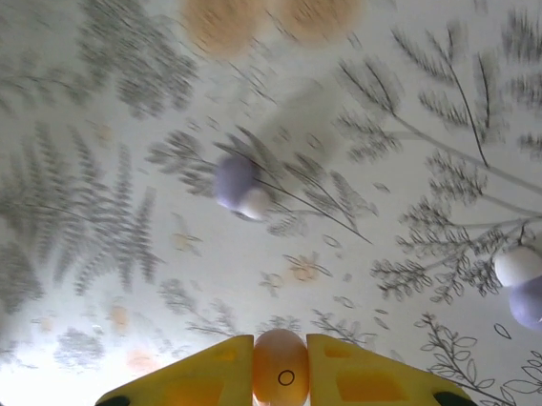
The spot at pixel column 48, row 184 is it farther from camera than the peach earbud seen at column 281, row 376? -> yes
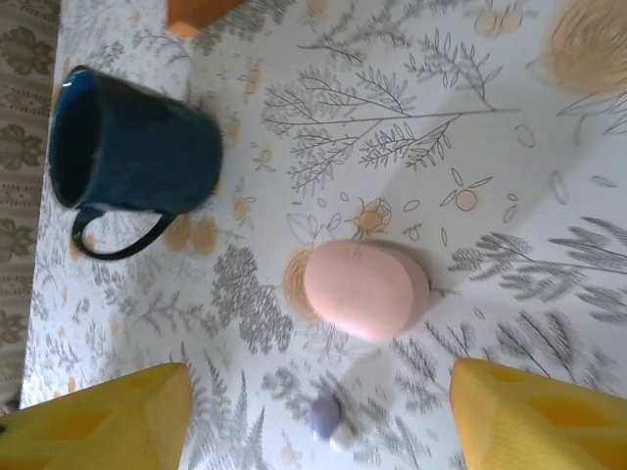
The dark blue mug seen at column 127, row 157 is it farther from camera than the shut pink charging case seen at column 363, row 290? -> yes
